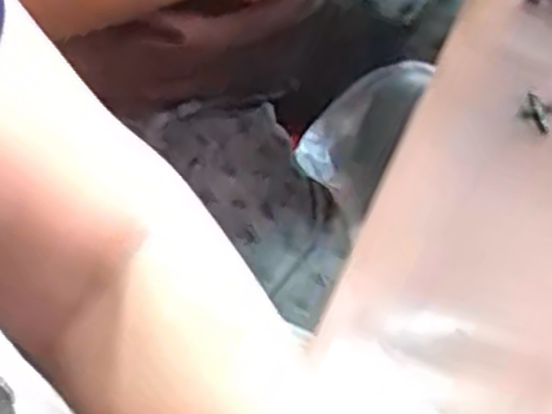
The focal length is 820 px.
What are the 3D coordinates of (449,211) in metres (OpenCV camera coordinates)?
(0.089, 0.003, 0.422)

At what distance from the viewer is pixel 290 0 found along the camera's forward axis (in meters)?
0.682

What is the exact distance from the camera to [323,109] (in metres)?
0.797

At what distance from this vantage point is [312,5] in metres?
0.724

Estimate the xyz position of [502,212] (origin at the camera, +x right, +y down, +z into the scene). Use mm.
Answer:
(115, 3, 417)

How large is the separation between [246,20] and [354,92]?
0.183 meters

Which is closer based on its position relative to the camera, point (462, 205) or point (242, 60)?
point (462, 205)

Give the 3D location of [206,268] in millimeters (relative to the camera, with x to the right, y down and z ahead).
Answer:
(-24, 22, 284)

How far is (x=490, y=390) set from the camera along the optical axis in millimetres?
372

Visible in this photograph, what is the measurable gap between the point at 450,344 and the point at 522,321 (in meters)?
0.036

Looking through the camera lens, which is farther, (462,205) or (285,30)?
(285,30)

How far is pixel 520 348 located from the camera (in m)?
0.380

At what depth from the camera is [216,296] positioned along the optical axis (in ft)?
0.909

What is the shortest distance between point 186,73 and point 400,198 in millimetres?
273

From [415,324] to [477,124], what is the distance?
0.402ft

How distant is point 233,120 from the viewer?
2.260 feet

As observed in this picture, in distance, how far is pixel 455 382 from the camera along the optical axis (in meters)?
0.377

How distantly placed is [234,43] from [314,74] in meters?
0.147

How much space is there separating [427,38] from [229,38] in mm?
239

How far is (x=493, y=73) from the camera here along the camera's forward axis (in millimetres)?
474
